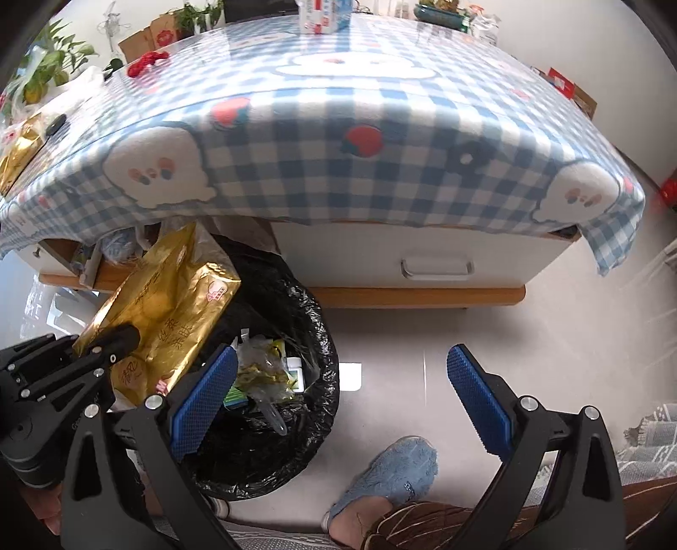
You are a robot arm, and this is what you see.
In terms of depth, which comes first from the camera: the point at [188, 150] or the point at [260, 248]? point at [188, 150]
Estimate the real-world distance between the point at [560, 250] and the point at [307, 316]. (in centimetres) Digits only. 35.6
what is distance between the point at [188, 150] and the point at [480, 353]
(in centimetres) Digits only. 60.7
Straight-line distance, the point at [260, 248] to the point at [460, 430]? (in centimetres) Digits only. 51.0
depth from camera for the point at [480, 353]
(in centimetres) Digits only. 50.9
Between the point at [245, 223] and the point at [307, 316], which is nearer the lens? point at [307, 316]
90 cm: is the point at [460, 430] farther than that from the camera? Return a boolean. False
